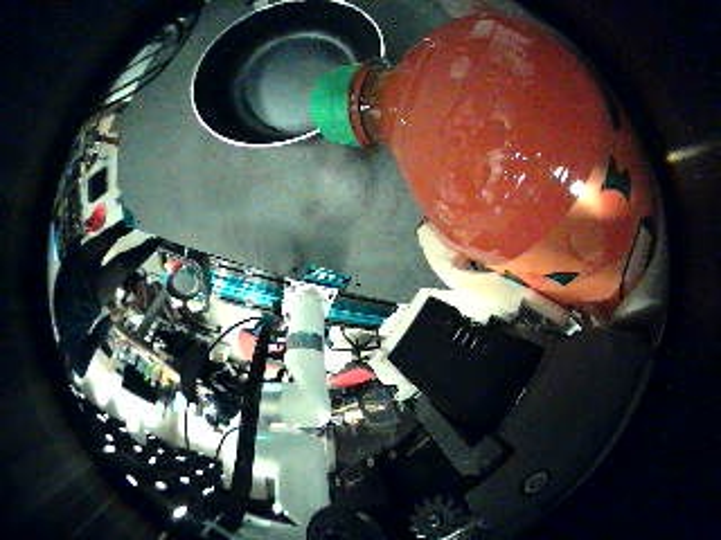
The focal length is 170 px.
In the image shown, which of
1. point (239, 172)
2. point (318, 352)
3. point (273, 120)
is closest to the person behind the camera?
point (273, 120)

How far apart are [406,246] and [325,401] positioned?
351 mm

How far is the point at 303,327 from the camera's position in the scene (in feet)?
1.336

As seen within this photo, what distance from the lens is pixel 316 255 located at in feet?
0.982

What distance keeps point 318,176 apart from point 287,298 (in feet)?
1.236

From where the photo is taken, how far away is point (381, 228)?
28.1 cm

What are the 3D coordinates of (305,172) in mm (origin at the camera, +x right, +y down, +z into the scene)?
(-73, -133, 217)

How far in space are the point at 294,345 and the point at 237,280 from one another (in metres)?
0.252

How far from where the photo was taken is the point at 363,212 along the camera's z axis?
26.2 cm

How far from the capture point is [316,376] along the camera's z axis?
0.325 metres

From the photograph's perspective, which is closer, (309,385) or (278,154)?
(278,154)

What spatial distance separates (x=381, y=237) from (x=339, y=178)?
0.392ft

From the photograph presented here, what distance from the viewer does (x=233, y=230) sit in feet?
0.825

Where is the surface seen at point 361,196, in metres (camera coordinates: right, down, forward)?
(0.007, -0.105, 0.247)

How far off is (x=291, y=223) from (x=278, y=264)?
0.087 metres

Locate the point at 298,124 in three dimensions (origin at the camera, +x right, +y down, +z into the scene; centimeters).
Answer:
(-7.7, -18.5, 17.6)

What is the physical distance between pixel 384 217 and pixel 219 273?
470 mm

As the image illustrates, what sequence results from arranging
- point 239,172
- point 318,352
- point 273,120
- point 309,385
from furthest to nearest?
1. point 318,352
2. point 309,385
3. point 239,172
4. point 273,120

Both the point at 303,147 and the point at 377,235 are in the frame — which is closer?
the point at 303,147

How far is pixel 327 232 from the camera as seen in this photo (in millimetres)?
277

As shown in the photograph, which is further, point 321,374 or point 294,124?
point 321,374

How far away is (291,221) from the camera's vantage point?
258 millimetres

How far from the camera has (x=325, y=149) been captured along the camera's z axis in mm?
202
